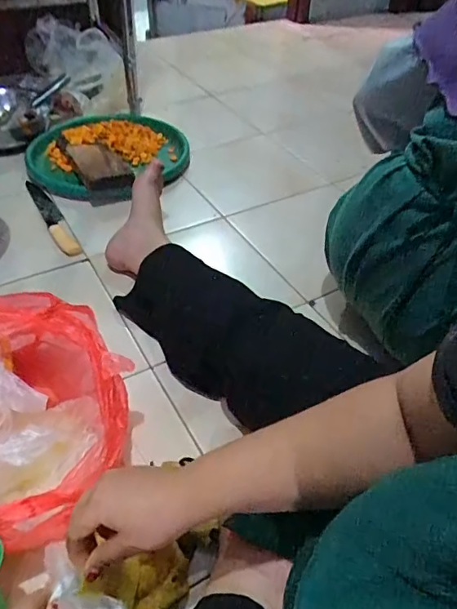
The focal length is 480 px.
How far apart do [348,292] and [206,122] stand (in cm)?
82.6

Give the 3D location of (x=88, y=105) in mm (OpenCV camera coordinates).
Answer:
(-391, -556, 1347)

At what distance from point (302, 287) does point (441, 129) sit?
586 mm

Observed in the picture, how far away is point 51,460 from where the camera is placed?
55.8 cm

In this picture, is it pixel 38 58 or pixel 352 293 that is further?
pixel 38 58

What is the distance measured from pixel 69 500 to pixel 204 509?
0.166 meters

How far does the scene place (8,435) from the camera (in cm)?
52.1

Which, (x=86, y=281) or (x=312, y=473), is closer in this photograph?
(x=312, y=473)

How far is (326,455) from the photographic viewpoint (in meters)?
0.391

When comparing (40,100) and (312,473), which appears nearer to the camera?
(312,473)

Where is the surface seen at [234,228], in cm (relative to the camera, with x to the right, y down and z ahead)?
(1.3, -16.1, 101.8)

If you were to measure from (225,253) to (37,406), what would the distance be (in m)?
0.514

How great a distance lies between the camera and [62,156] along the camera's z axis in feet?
3.773

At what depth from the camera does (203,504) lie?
16.27 inches

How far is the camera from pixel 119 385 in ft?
2.014

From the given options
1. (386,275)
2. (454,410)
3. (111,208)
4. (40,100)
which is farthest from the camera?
(40,100)

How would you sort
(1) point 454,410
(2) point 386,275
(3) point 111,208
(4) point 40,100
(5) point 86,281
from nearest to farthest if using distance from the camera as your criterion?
(1) point 454,410 < (2) point 386,275 < (5) point 86,281 < (3) point 111,208 < (4) point 40,100

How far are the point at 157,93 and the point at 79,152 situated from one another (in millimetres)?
363

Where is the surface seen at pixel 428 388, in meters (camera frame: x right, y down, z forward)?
(0.151, 0.064, 0.365)

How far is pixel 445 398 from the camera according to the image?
0.299 meters

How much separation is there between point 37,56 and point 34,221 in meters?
0.610

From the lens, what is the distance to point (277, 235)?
1.081 metres

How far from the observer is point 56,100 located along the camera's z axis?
126.3 cm
